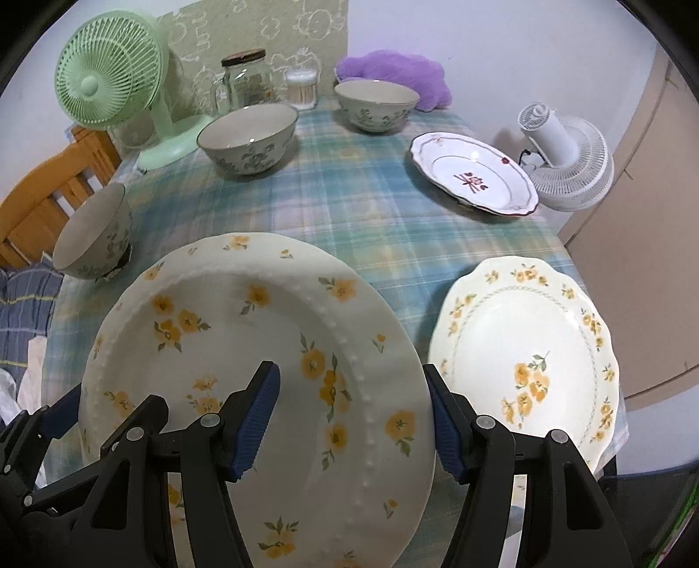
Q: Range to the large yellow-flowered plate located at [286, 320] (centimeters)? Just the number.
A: 12.9
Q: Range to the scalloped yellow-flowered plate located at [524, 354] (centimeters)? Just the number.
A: 20.1
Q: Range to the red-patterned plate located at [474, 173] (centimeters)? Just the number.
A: 31.7
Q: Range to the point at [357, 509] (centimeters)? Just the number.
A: 7.7
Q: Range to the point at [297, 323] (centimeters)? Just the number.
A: 12.6
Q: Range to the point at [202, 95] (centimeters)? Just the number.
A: 37.8
